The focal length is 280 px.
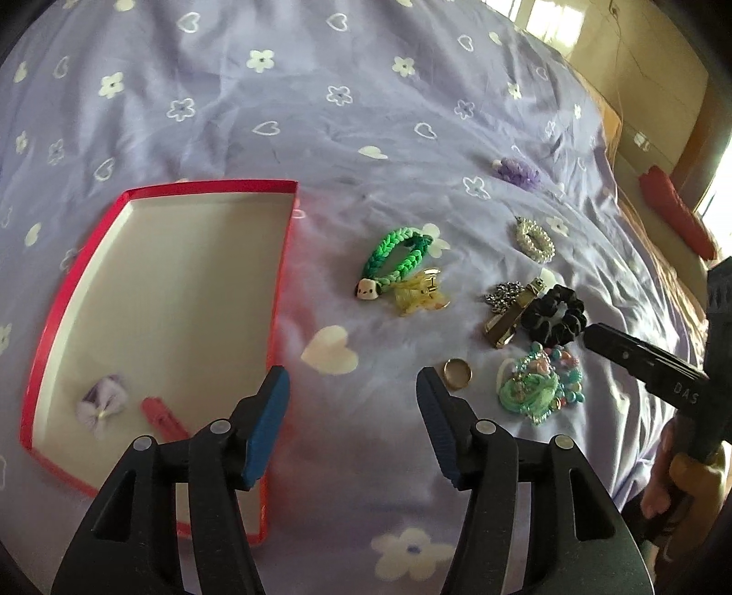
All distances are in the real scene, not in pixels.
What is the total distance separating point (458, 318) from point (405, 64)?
0.45 meters

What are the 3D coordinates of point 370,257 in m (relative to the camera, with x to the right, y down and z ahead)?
(0.014, -0.036, 0.227)

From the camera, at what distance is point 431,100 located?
405 mm

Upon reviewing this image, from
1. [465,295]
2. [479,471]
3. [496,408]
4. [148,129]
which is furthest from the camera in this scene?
[148,129]

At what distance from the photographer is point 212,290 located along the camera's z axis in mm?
203

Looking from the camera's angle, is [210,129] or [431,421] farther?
[210,129]

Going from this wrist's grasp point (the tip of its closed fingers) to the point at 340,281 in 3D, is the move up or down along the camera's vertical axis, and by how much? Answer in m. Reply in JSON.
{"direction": "up", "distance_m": 0.051}

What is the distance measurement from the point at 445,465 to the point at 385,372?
110 millimetres

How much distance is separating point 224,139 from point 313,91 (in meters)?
0.16

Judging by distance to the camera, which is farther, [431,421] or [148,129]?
[148,129]

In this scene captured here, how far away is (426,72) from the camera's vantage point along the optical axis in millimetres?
369

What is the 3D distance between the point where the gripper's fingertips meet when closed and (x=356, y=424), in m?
0.05

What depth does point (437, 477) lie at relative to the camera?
14.1 cm

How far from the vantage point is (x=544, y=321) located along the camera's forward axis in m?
0.21

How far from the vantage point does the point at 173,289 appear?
0.652 feet

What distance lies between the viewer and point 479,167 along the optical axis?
1.223 ft

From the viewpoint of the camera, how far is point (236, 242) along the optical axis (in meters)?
0.23

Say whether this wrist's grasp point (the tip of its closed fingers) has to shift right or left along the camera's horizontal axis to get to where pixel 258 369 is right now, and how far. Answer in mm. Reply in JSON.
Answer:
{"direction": "left", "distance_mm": 61}

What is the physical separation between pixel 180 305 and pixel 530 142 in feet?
2.27

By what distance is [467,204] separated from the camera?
297 mm

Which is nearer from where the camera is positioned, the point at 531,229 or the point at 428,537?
the point at 428,537

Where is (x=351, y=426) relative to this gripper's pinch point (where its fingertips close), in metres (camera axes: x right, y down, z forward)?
(-0.001, 0.040, 0.027)

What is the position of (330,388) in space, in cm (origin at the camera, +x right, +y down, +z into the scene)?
(-1.4, 5.4, 17.0)

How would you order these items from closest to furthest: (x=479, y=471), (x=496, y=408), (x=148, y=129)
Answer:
(x=479, y=471) → (x=496, y=408) → (x=148, y=129)

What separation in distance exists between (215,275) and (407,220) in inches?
7.33

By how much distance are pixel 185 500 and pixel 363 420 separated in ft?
0.41

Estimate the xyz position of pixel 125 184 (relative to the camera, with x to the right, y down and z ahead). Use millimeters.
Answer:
(-288, -148, 247)
